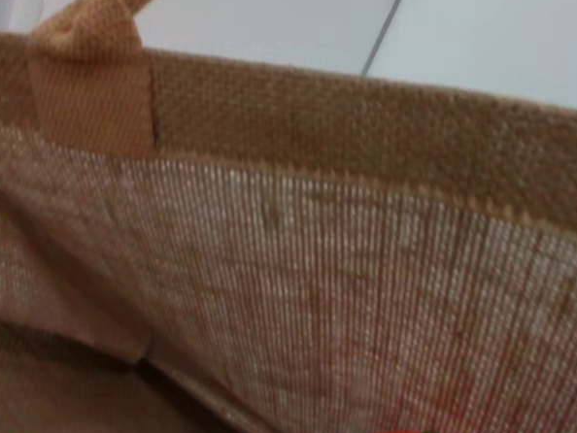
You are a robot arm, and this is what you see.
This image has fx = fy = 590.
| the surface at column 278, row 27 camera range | 68 cm. |
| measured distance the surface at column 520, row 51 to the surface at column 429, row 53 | 11 cm. |
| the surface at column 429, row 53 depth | 58 cm. |
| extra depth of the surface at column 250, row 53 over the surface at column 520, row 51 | 20 cm. |
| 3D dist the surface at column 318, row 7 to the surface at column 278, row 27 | 5 cm. |
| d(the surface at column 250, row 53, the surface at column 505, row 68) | 30 cm. |
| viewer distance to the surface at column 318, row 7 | 67 cm. |
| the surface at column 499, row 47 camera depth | 51 cm. |
